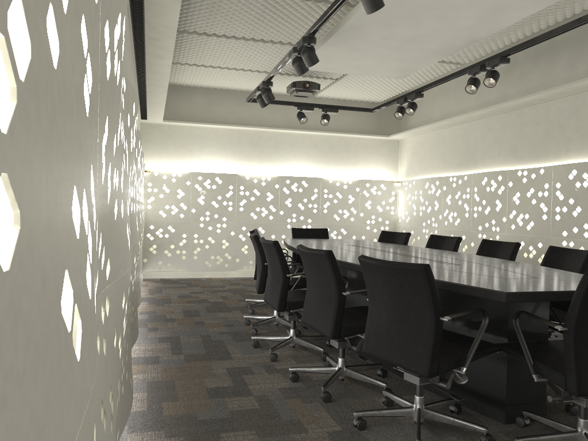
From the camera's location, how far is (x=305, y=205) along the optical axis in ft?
23.2

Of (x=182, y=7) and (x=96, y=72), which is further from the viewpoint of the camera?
(x=182, y=7)

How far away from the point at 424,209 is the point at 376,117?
1.60m

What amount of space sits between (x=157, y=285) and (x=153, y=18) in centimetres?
387

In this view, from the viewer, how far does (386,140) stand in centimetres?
755

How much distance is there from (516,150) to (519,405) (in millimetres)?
3455

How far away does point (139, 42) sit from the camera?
11.0 feet

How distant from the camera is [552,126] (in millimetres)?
4711

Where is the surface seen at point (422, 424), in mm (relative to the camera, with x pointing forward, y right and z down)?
(2227, 561, 890)

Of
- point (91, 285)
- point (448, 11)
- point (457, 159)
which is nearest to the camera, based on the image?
point (91, 285)

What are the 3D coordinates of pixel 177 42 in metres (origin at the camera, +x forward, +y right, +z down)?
(4.81, -1.10, -1.68)

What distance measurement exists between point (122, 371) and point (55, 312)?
1.53 meters

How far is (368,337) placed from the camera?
229 cm

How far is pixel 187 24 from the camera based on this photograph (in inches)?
170

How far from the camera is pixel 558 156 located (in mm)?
4631

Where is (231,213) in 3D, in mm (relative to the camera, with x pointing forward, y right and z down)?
(6808, -833, -96)

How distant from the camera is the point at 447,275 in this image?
2.41 m

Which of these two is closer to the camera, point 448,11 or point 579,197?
point 448,11

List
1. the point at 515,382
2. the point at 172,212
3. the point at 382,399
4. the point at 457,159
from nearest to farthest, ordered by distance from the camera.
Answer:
the point at 515,382 → the point at 382,399 → the point at 457,159 → the point at 172,212

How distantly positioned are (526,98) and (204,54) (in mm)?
3125

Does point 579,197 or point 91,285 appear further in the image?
point 579,197

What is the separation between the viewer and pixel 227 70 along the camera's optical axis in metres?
5.73

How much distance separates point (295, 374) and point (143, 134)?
15.5 ft
